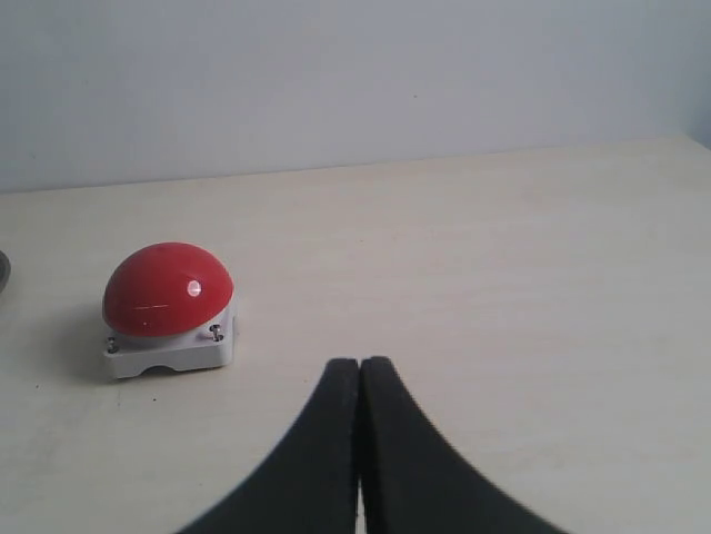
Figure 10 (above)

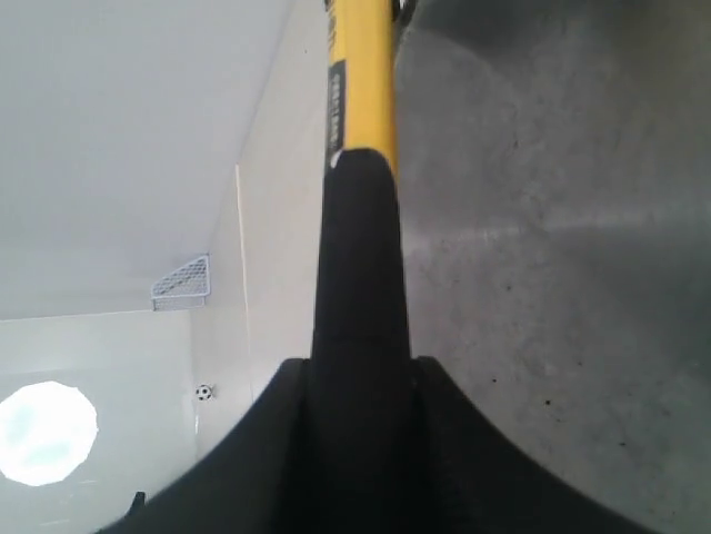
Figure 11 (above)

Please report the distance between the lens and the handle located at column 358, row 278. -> Around 3.7 in.
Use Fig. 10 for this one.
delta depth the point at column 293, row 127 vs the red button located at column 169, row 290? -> Around 11.9 in.
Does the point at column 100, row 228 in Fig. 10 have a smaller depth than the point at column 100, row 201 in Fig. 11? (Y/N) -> Y.
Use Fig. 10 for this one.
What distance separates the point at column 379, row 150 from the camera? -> Around 27.1 in.
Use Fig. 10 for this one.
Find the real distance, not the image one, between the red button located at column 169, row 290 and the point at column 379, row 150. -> Around 15.5 in.
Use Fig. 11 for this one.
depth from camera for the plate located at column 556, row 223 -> Around 6.0 in.
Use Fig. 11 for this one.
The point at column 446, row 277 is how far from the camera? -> Around 8.3 in.
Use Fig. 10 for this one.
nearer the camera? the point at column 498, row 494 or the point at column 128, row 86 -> The point at column 498, row 494.
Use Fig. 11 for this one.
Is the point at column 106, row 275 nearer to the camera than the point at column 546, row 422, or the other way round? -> The point at column 546, row 422.
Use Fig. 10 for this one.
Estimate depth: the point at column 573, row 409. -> Around 13.9 in.
